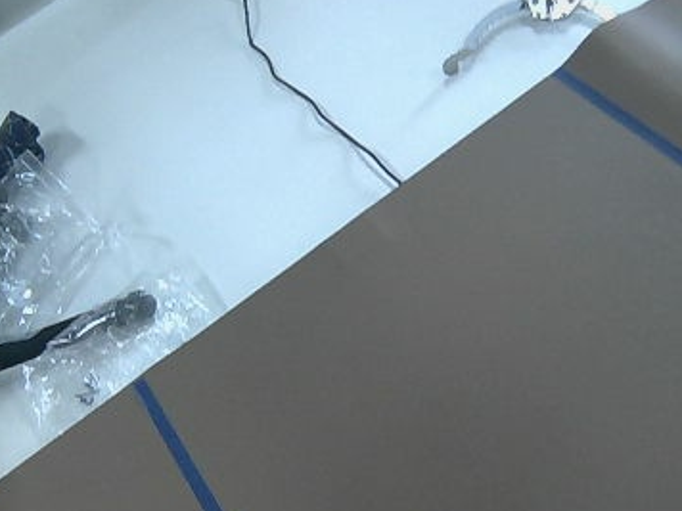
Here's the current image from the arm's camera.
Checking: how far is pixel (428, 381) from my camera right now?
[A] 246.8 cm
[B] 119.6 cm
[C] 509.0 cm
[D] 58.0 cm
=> D
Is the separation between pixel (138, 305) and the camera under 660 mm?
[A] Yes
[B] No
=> B
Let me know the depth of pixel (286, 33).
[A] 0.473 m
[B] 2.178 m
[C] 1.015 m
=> C
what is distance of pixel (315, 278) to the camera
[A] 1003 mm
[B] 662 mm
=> B
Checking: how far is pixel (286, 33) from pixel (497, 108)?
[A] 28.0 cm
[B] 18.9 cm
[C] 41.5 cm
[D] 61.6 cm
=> A
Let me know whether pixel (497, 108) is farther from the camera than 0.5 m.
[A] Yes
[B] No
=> A
